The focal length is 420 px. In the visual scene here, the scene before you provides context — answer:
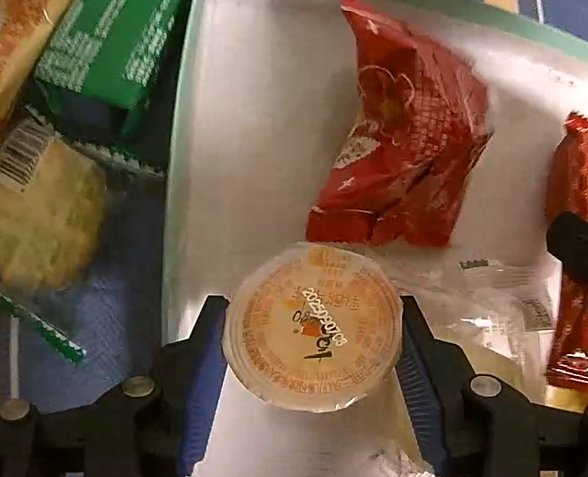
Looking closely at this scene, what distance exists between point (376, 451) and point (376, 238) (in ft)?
0.28

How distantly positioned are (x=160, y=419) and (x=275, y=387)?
33 mm

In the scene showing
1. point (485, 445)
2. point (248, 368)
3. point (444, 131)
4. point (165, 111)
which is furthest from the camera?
point (165, 111)

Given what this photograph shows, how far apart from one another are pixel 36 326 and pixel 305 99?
5.20 inches

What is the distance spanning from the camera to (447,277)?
0.16m

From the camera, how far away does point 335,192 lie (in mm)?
125

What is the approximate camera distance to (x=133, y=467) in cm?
5.8

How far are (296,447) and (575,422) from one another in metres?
0.10

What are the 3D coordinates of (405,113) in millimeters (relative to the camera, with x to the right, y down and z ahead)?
(35, -39, 124)

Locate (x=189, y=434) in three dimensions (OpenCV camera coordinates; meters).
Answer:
(-0.020, 0.037, 0.073)

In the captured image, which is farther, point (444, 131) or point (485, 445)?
point (444, 131)

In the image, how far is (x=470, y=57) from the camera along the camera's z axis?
180 mm

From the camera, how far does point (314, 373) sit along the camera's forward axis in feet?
0.33

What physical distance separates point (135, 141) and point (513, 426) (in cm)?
14.1

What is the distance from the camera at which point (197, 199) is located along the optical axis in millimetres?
146

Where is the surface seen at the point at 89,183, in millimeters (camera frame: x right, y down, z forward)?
(-65, -16, 124)

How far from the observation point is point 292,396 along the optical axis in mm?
99

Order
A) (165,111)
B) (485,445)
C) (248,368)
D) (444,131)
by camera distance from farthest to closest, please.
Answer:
(165,111), (444,131), (248,368), (485,445)

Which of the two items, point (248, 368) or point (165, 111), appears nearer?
point (248, 368)

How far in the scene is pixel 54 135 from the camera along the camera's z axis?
0.402 ft

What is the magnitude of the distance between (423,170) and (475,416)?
0.08m

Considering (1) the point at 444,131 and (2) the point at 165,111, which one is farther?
(2) the point at 165,111

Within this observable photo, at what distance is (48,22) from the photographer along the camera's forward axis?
11.5 cm
